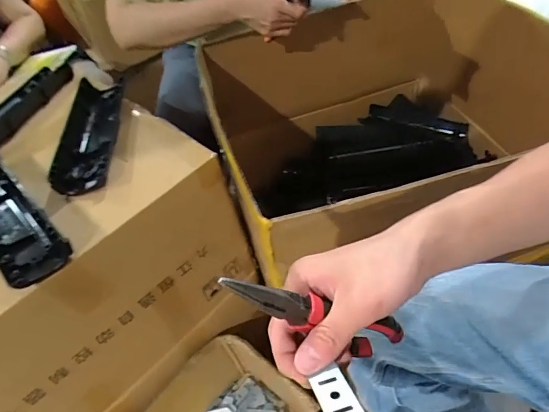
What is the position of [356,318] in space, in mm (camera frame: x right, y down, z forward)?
(51, 70, 252)

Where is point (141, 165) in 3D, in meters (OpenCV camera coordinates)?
(-0.176, -0.054, 0.537)

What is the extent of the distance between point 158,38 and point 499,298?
701mm

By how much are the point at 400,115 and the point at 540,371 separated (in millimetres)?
742

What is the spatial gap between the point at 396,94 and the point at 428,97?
0.078 m

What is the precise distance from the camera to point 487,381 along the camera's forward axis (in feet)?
1.334

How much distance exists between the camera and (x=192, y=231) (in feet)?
1.889

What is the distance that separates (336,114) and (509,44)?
0.413 m

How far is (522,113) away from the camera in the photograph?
0.810 metres

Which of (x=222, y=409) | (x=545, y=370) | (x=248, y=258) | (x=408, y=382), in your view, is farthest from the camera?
(x=222, y=409)

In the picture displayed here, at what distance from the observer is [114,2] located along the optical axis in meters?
0.727

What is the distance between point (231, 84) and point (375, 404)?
0.653 meters

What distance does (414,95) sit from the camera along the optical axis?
1.032 m

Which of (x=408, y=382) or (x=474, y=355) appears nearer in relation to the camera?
(x=474, y=355)

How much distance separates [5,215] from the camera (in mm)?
492

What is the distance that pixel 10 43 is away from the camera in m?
1.075

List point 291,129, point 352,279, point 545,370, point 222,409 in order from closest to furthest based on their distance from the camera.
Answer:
point 352,279, point 545,370, point 222,409, point 291,129

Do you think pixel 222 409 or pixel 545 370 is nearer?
pixel 545 370

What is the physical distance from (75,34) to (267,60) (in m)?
0.882

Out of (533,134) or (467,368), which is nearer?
(467,368)

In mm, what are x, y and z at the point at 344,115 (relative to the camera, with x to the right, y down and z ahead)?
(180, -232, 1045)

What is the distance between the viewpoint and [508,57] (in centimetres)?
74.8

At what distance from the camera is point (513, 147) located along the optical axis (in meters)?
0.864
